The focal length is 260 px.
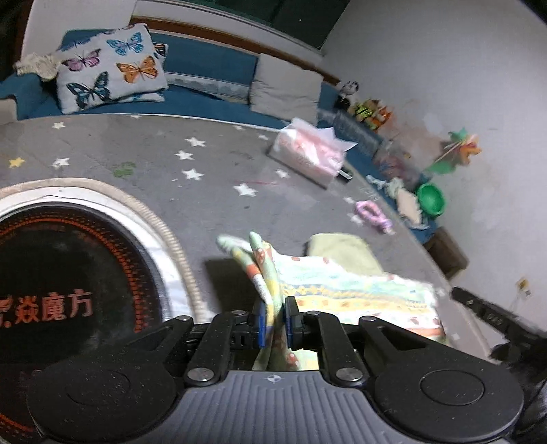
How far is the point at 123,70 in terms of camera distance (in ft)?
2.910

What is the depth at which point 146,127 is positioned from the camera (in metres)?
0.337

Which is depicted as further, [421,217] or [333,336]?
[421,217]

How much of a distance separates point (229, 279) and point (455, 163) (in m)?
1.915

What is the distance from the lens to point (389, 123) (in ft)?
6.097

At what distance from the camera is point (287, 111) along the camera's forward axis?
5.591ft

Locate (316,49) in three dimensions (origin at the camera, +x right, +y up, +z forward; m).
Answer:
(0.469, 2.145, 2.235)

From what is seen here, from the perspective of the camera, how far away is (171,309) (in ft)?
0.601

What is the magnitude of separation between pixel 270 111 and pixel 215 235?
1674 millimetres

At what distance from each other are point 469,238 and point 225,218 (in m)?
1.825

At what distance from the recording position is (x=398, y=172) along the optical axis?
1623mm

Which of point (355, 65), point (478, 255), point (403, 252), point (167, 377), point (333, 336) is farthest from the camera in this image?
point (355, 65)

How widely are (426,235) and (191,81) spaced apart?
1.821 m

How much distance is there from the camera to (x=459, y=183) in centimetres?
143.1

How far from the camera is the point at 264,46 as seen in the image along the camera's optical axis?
5.851 feet

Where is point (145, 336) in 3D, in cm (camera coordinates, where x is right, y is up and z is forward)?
(-4.6, -3.5, 7.7)

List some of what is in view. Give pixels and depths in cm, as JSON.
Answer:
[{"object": "cloth", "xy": [359, 290], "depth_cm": 25.3}]

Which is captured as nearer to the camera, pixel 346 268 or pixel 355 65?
pixel 346 268
